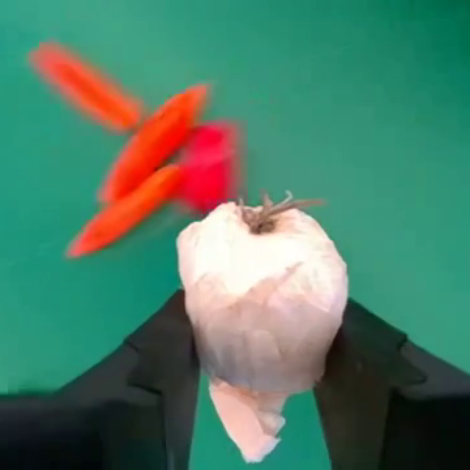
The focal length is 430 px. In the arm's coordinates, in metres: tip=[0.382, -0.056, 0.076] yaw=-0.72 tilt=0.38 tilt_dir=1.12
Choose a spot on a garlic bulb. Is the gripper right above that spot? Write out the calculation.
Garlic bulb: pixel (260, 260)
Where the gripper would land: (244, 304)
Gap right in the picture ~ 0.004 m
Gap up in the picture ~ 0.013 m
Picture right, in the arm's axes = (cos(yaw), sin(yaw)) = (cos(-0.72), sin(-0.72)) = (0.752, -0.659)
Picture up, in the arm's axes = (-sin(yaw), cos(yaw)) = (0.659, 0.752)
Move = gap right * picture right + gap up * picture up = 0.004 * (0.752, -0.659) + 0.013 * (0.659, 0.752) = (0.012, 0.007) m
New position = tip + move = (0.382, -0.056) + (0.012, 0.007) = (0.394, -0.049) m
Length of the move = sqrt(0.012**2 + 0.007**2) = 0.014 m
Lined up (within 0.02 m)? 0.014 < 0.02, so yes
